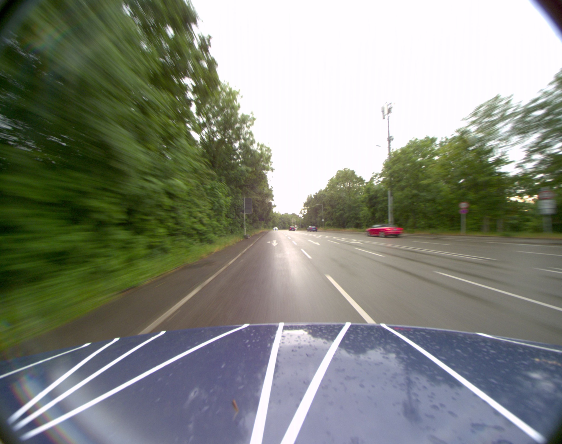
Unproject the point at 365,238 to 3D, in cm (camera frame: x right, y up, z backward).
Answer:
(801, -139, -1903)

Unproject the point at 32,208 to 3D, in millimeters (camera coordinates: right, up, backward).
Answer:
(-4399, 284, -3478)

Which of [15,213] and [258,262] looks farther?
[258,262]

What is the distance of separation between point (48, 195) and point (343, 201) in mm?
46657

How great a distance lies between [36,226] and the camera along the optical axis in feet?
11.6

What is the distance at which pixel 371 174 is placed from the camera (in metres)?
41.3

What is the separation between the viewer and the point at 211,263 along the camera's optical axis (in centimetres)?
792

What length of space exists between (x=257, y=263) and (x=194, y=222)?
3.77 metres

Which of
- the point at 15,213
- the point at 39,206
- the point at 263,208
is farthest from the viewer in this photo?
the point at 263,208

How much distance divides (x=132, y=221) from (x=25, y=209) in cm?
248

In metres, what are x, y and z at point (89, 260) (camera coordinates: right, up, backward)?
(-4.18, -0.78, -4.28)

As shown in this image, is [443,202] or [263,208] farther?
[263,208]

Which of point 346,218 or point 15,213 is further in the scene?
point 346,218

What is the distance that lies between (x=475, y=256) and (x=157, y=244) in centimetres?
1272

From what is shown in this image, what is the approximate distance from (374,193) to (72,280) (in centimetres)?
3233

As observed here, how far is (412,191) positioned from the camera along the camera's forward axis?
79.5 ft

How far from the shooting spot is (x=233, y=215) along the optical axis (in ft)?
66.4

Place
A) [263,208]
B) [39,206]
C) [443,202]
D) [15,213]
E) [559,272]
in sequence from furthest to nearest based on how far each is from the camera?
[263,208] → [443,202] → [559,272] → [39,206] → [15,213]

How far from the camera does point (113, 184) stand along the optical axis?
4.42 metres

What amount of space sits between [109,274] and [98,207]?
1.62m

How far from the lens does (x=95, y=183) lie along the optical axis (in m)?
4.12

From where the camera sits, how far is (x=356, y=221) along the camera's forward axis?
3916cm

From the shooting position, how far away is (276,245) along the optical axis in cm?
1440
